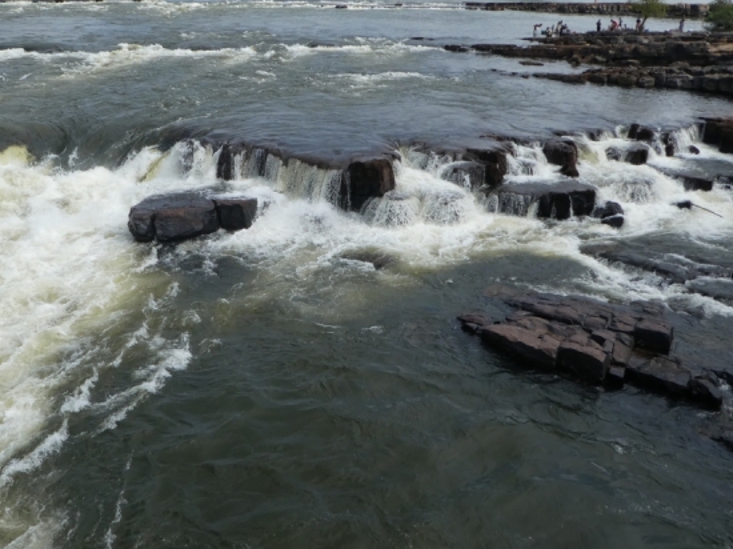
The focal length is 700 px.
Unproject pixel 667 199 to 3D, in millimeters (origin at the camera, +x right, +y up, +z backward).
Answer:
(8901, 2259, -21073)

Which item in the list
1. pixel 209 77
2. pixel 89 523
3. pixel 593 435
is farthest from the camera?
pixel 209 77

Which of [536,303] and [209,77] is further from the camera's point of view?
[209,77]

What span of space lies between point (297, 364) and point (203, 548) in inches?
166

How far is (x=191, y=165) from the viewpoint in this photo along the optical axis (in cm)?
2100

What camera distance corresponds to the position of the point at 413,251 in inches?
677

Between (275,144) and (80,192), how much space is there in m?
5.87

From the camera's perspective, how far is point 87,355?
12.4 meters

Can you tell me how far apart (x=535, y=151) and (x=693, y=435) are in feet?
42.4

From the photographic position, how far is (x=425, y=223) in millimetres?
18732

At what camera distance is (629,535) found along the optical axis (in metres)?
9.47

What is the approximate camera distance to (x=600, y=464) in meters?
10.6

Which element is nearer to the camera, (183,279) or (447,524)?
(447,524)

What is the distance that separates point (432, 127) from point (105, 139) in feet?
36.3

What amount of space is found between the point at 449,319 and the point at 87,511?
25.2ft

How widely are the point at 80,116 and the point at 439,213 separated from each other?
14091 mm

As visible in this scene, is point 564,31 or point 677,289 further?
point 564,31

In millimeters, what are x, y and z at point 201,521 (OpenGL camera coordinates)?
(-2175, -3248, -9260)

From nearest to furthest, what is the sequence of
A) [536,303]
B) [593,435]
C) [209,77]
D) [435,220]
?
[593,435] < [536,303] < [435,220] < [209,77]

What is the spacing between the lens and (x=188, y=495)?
31.8 ft

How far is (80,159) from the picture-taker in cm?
2177

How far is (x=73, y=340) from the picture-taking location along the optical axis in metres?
12.8

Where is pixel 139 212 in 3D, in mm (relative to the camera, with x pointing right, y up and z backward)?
(-5671, 1548, -17044)
